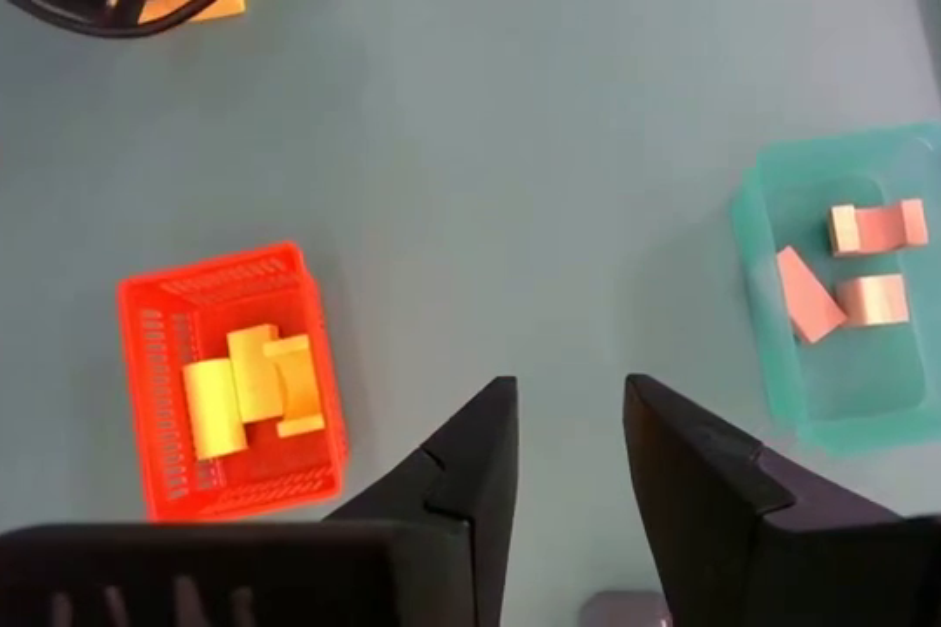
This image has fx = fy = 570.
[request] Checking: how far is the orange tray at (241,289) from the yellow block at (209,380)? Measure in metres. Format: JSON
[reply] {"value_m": 0.062}
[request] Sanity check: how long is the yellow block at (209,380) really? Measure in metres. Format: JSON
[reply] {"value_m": 0.060}
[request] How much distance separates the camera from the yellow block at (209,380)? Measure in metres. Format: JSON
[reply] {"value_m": 0.354}
